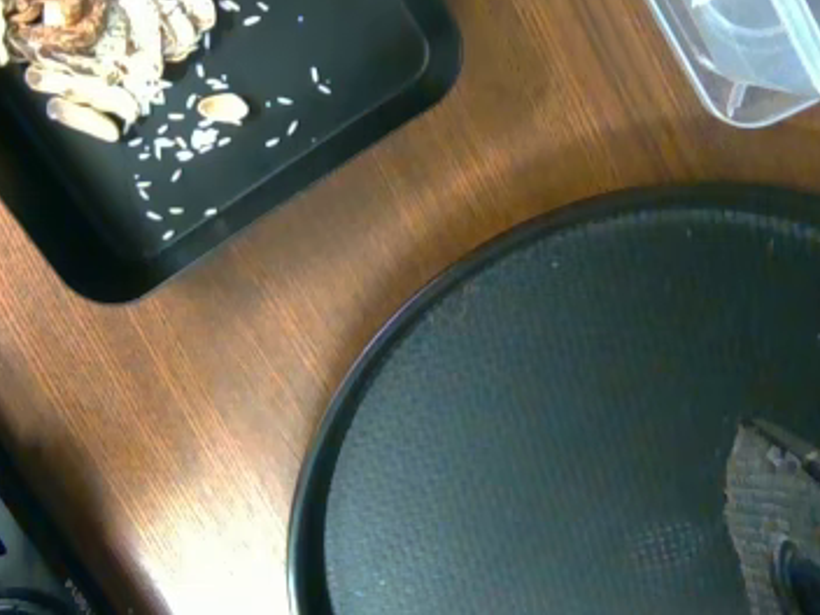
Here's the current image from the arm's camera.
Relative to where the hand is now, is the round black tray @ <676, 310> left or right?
Right
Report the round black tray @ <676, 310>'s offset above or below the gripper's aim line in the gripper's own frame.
126 mm down
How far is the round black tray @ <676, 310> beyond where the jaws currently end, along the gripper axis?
216 mm
